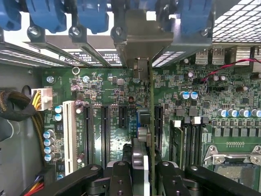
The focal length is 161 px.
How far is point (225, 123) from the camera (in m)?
0.19
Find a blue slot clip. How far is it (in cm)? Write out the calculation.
Location: (92, 14)
Edges: (78, 17), (108, 15)
Span in pixels = sqrt((108 - 78)^2 + (17 - 15)^2) = 30 px
Real span: about 1.2 cm
Depth = focal length * real span / span in pixels = 161 * 1.2 / 30 = 6.4 cm
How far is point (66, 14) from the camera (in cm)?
7.2
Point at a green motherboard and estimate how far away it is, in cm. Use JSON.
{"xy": [109, 87], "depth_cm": 18.7}
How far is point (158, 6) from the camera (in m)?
0.07
